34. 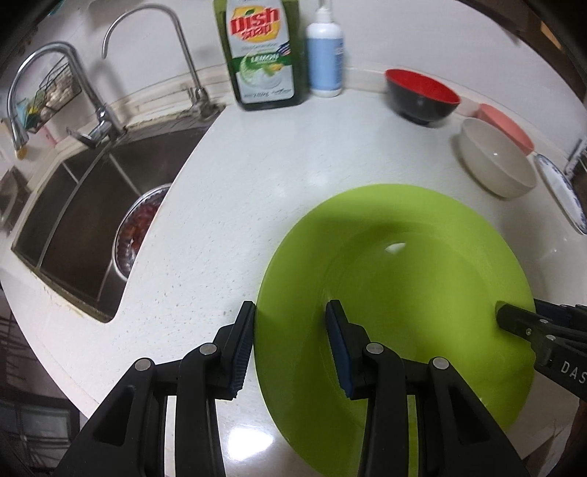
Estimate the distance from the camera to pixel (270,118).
The camera is 273 mm from pixel (270,118).

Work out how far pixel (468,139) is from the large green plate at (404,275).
It comes to 190 mm.

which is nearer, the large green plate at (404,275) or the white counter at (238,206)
The large green plate is in front.

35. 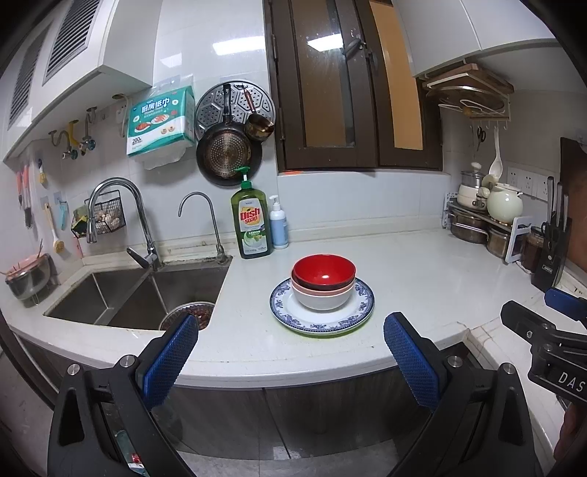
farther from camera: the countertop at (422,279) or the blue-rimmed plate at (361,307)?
I think the countertop.

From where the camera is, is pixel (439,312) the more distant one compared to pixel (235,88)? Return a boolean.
False

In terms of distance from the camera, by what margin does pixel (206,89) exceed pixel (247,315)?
About 139 mm further away.

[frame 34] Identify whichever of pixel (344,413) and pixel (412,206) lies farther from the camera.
Looks like pixel (412,206).

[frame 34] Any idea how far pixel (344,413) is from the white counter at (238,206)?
Close to 181 mm.

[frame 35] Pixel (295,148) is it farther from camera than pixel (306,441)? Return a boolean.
True

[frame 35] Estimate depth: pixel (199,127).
I'd estimate 635 mm.

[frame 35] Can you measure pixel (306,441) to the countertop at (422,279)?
Approximately 571 mm.

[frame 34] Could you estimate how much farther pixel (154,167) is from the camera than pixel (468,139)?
Depth difference is 239 mm.

